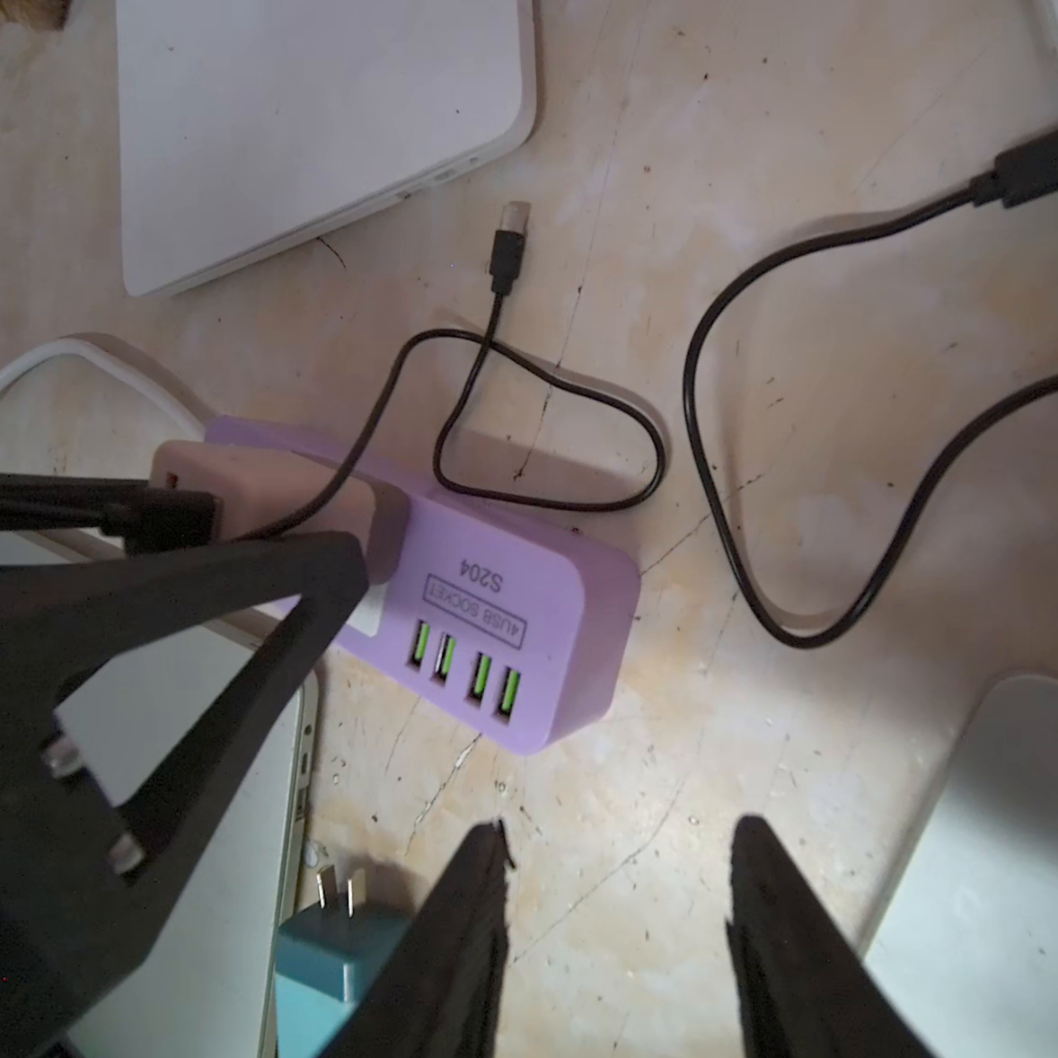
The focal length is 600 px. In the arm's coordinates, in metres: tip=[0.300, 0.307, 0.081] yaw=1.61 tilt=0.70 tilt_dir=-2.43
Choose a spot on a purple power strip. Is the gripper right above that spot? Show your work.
Purple power strip: at (517, 589)
Going straight down, the gripper lands at: (736, 756)
Error right in the image ~ -0.045 m
Error up in the image ~ 0.040 m
Image right, in the arm's axes = (cos(yaw), sin(yaw)) = (cos(1.61), sin(1.61)) = (-0.039, 0.999)
Image up, in the arm's axes = (-sin(yaw), cos(yaw)) = (-0.999, -0.039)
Move = error right * image right + error up * image up = -0.045 * (-0.039, 0.999) + 0.040 * (-0.999, -0.039) = (-0.038, -0.047) m
Goal = tip + move = (0.300, 0.307) + (-0.038, -0.047) = (0.262, 0.260) m
Distance to move = sqrt((-0.038)**2 + (-0.047)**2) = 0.060 m
Lined up (within 0.02 m)? 0.060 >= 0.02, so no
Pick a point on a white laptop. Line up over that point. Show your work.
White laptop: at (295, 110)
Going straight down, the gripper lands at: (736, 756)
Error right in the image ~ -0.148 m
Error up in the image ~ 0.195 m
Image right, in the arm's axes = (cos(yaw), sin(yaw)) = (cos(1.61), sin(1.61)) = (-0.039, 0.999)
Image up, in the arm's axes = (-sin(yaw), cos(yaw)) = (-0.999, -0.039)
Move = error right * image right + error up * image up = -0.148 * (-0.039, 0.999) + 0.195 * (-0.999, -0.039) = (-0.189, -0.155) m
Goal = tip + move = (0.300, 0.307) + (-0.189, -0.155) = (0.111, 0.152) m
Distance to move = sqrt((-0.189)**2 + (-0.155)**2) = 0.244 m
Lined up before the move (within 0.02 m)? 0.244 >= 0.02, so no
